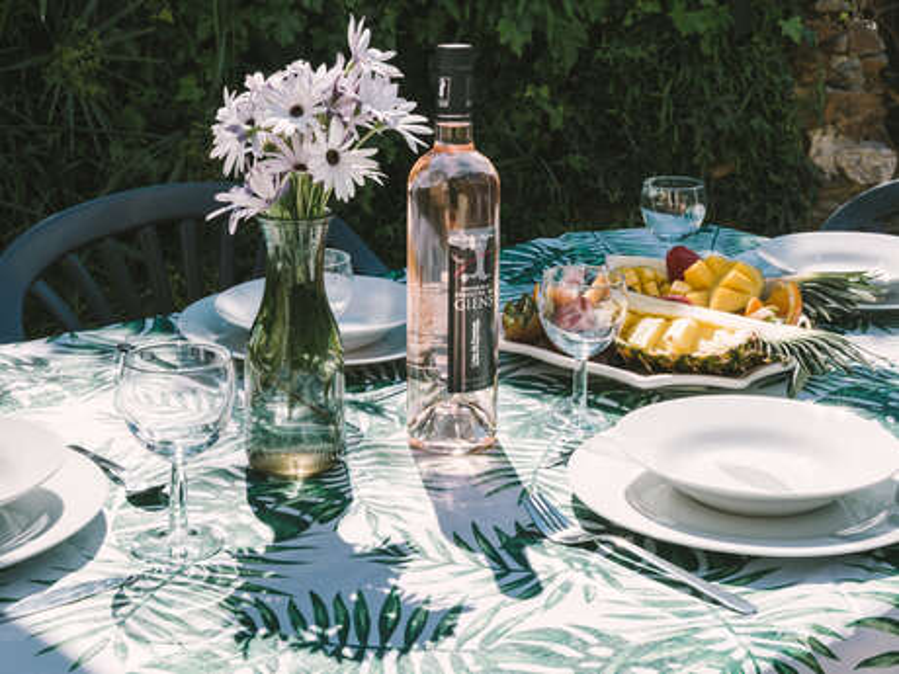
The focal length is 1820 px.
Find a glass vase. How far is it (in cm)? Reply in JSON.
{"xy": [294, 358], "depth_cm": 133.7}
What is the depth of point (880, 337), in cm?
165.9
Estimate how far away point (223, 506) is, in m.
1.31
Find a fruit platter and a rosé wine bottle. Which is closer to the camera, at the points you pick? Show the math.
Fruit platter: at (708, 325), depth ≈ 158.0 cm
Rosé wine bottle: at (454, 276), depth ≈ 136.6 cm
Compare the depths: 136.6 < 158.0
Answer: rosé wine bottle
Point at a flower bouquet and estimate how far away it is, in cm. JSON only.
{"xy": [292, 213], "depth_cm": 131.8}
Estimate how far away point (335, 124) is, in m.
1.28
